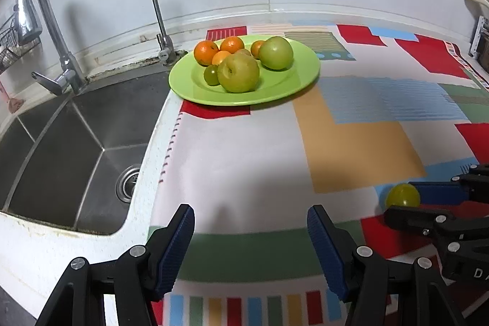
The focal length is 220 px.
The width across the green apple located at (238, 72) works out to 1.9 in.
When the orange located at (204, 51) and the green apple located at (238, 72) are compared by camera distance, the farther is the orange.
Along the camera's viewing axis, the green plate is 11.0 in out.
